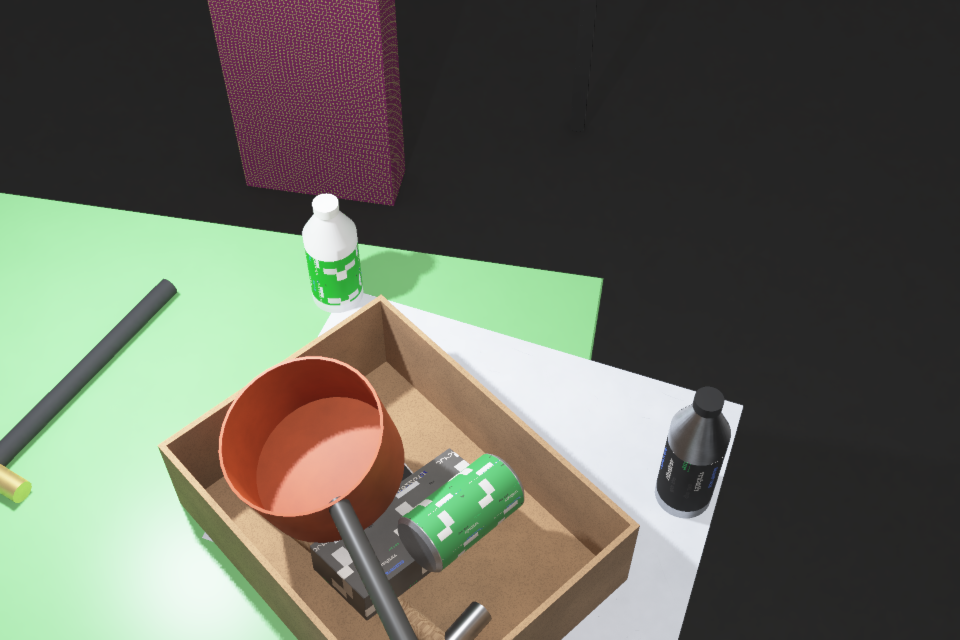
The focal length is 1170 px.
The camera is separated from the bottle at <332, 257> by 4.6 feet.
Of the two, the spot at pixel <338, 279> and the can at <461, 512>, the one nearest the camera is the can at <461, 512>.
Depth-wise, the spot at pixel <785, 111> exceeds the spot at pixel <339, 423> by 5.7 feet.
Along the camera's viewing axis, the spot at pixel <373, 366> is 4.6 feet out.
The distance between the lens and the pot at <315, 460> is 4.1 feet.
The depth of the spot at pixel <674, 509> is 4.2 feet.
